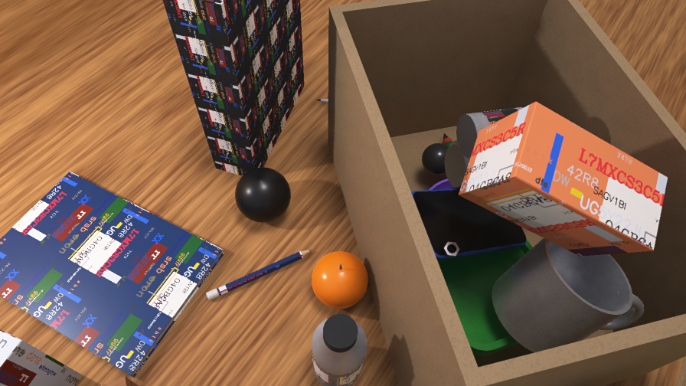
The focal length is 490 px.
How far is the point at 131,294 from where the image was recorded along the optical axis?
0.54 m

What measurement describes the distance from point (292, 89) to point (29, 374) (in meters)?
0.45

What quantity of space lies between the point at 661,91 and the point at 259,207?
642mm

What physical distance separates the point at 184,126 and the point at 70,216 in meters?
0.19

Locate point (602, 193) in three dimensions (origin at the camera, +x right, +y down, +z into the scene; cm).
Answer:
(19.1, 0.0, 36.3)

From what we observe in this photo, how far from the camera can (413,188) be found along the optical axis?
2.113 ft

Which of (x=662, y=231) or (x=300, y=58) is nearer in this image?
(x=662, y=231)

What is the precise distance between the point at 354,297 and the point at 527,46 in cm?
37.1

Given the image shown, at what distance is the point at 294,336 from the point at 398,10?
0.36 metres

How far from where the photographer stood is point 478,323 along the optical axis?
48.0cm

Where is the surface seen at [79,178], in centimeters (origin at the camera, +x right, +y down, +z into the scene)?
(-33.5, -1.8, 62.5)

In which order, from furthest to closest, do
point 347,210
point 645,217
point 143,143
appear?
point 143,143 → point 347,210 → point 645,217

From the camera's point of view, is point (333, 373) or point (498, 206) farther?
point (333, 373)

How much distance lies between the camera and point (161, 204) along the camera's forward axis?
62.3 cm

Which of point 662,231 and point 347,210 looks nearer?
point 662,231

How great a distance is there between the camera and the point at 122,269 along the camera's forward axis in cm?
56.0

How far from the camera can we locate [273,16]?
549 mm

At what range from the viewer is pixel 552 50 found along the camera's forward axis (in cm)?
55.9

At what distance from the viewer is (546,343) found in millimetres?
432

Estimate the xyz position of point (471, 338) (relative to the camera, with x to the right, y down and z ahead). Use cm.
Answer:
(12.2, 13.8, 46.8)

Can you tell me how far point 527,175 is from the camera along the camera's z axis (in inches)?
13.59

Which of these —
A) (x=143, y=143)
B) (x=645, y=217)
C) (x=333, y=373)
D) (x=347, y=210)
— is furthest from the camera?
(x=143, y=143)

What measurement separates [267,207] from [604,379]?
382mm
